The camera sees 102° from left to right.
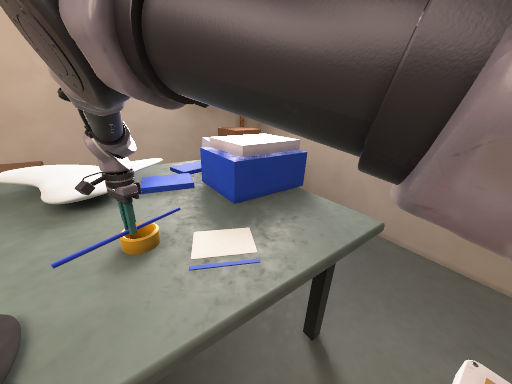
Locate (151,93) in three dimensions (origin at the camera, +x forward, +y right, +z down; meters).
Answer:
(0.147, -0.074, -0.069)

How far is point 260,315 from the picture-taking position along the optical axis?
52.43 inches

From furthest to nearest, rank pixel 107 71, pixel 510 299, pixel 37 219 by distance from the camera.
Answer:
pixel 510 299
pixel 37 219
pixel 107 71

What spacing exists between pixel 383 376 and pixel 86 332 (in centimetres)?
133.0

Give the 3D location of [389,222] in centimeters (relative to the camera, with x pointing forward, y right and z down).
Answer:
(212.4, 136.0, 31.1)

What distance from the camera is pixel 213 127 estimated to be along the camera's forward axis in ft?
9.93

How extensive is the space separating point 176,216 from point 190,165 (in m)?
0.75

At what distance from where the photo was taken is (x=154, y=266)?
635 millimetres

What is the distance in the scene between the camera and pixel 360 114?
7.0 cm

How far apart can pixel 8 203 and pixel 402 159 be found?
4.937 feet

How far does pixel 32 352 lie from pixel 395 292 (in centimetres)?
190.7

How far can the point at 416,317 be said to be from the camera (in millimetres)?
1361

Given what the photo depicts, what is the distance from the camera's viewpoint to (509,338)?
1.26 m

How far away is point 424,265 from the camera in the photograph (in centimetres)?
183.1

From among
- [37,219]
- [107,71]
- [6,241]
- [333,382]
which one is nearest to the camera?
[107,71]

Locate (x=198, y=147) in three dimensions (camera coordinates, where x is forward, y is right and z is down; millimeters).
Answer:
(2991, -825, -638)

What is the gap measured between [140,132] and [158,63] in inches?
110.30

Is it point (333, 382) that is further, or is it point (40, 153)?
point (40, 153)

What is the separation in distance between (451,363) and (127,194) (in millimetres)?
1750

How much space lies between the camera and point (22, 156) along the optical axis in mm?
1983

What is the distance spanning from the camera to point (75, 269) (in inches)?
24.06

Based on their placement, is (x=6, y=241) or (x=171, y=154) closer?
(x=6, y=241)

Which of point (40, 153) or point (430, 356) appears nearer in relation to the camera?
point (430, 356)
